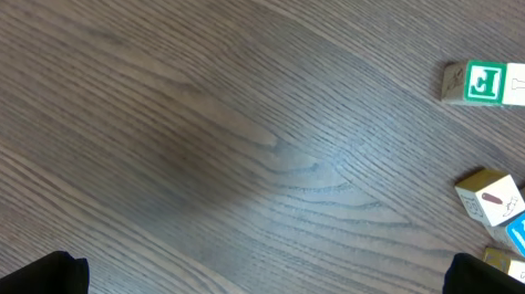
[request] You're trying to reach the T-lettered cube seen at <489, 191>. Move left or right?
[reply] Right
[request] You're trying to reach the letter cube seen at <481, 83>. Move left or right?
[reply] Right
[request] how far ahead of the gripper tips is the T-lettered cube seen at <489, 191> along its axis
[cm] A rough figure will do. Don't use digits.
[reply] Sixteen centimetres
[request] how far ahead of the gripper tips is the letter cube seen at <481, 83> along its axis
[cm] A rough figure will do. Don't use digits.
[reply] Nineteen centimetres
